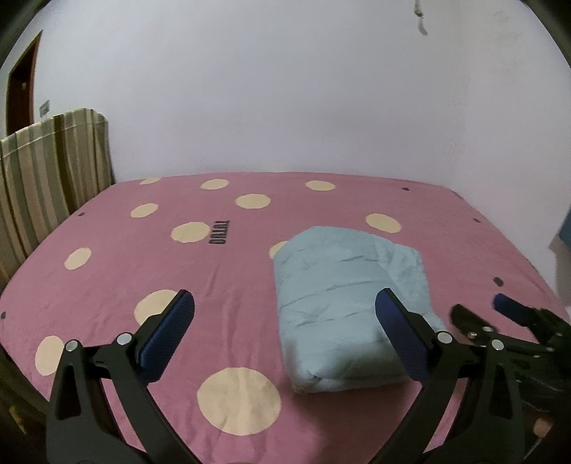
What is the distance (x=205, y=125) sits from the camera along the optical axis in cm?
85.6

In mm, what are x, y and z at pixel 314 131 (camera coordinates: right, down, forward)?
(130, -428, 883)

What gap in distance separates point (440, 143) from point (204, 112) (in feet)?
3.815

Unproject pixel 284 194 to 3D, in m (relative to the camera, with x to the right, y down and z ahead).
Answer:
(-0.001, -0.123, 0.761)

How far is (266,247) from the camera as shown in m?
0.514

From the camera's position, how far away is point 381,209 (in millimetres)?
686

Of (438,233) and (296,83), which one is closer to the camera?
(438,233)

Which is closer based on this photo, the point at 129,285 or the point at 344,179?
the point at 129,285

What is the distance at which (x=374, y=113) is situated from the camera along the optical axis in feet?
2.723

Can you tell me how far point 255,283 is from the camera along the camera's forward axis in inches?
16.53

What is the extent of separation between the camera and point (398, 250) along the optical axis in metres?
0.362

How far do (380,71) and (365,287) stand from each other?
3.102ft

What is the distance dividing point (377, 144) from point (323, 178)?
319 mm

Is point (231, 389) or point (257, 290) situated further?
point (257, 290)

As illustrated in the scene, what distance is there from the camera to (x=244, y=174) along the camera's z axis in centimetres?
93.9

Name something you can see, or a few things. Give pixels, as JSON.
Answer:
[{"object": "striped headboard cover", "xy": [46, 179]}]

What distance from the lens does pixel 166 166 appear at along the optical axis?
0.943m

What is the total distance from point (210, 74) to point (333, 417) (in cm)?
111.3
